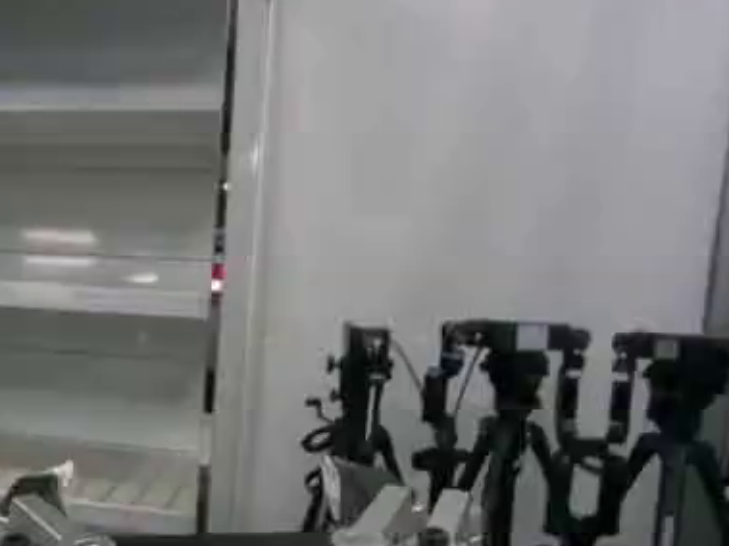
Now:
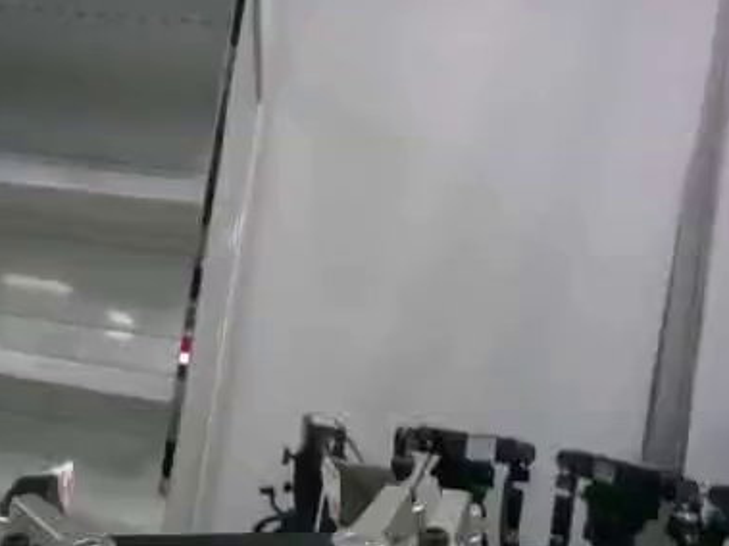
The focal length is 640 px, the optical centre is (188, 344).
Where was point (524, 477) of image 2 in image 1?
[579, 364]
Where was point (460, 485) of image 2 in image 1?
[512, 379]
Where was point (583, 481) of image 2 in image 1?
[643, 362]
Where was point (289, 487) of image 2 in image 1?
[336, 396]
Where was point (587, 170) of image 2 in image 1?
[632, 32]
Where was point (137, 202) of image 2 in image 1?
[152, 116]
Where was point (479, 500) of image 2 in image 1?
[534, 390]
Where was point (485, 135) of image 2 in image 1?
[517, 7]
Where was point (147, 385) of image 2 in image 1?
[182, 308]
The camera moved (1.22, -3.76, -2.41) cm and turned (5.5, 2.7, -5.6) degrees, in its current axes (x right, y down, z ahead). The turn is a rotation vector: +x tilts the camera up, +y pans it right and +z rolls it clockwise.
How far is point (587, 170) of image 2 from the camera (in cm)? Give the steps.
Same point in image 1: (632, 32)
Lens distortion: too large to triangulate
Depth ≈ 154.4 cm
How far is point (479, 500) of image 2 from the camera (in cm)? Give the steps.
Same point in image 1: (534, 390)
Lens distortion: small
With the camera's turn undone = (534, 390) rotated by (-5.5, -2.7, 5.6) degrees = (491, 482)
Parallax in y = 482 − 500 = -18 px
Pixels from centre = 482 − 344 = 138 px
Depth = (focal length × move down − pixels from centre × move ahead) ÷ parallax = (640 × (-3.76) − 138 × (-2.41)) ÷ (-18) = (-2406.4 − (-332.58)) ÷ (-18) = -2073.82 ÷ (-18) = 115.2 cm
